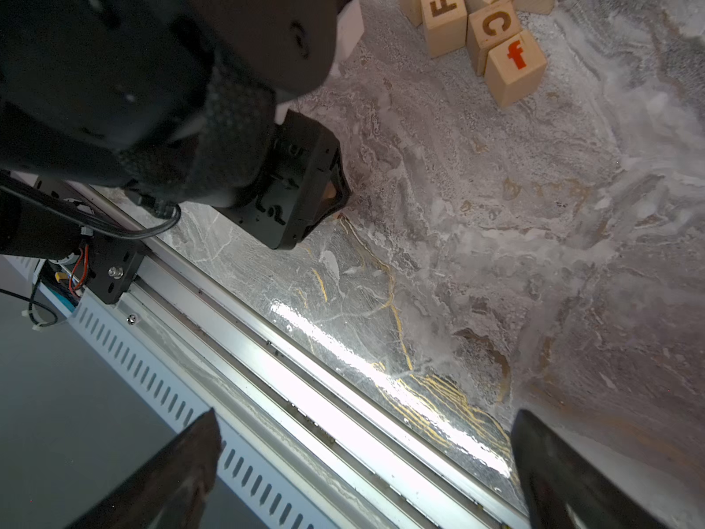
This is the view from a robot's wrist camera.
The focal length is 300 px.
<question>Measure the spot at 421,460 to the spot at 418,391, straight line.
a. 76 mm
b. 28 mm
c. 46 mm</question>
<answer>c.</answer>
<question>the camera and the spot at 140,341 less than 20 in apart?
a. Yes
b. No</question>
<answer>a.</answer>
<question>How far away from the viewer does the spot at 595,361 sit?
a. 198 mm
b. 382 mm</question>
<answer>a.</answer>
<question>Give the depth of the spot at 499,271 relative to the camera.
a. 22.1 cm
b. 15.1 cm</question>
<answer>a.</answer>
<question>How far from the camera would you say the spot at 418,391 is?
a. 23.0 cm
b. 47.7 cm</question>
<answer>a.</answer>
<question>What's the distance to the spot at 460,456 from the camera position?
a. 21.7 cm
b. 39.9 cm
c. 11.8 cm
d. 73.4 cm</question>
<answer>a.</answer>
